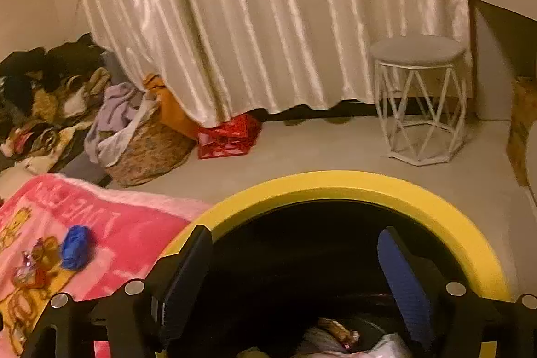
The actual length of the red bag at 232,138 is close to 0.3 meters.
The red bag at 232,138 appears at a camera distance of 1.5 meters.
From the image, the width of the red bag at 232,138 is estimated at 0.2 meters.
